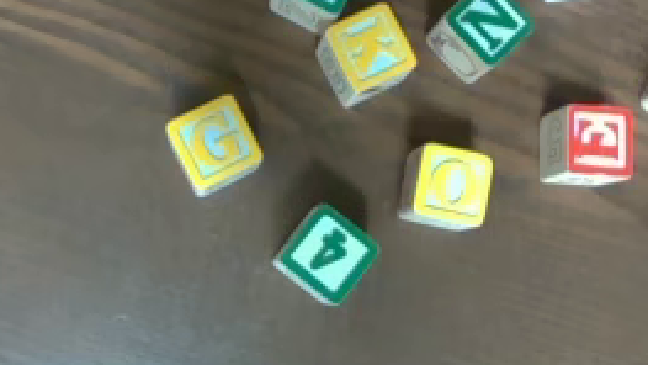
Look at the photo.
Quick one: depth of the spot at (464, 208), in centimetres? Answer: It's about 32.9 cm away.
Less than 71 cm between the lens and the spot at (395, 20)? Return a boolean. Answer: True
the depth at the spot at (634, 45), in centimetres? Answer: 38.3 cm from the camera.
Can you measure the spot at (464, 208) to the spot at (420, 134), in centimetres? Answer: The distance is about 4.8 cm.
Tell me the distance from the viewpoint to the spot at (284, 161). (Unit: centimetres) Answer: Roughly 35.1 cm.
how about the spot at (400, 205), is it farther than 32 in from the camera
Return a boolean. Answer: False
